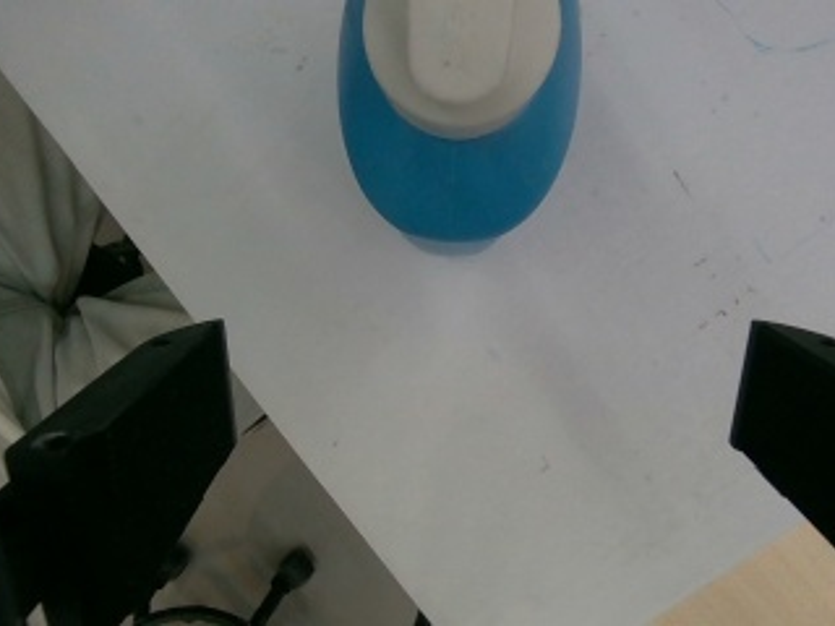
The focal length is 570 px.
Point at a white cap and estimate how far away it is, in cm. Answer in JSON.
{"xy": [460, 53], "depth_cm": 8.5}
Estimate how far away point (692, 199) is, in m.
0.277
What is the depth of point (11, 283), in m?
0.448
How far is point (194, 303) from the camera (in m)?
0.291
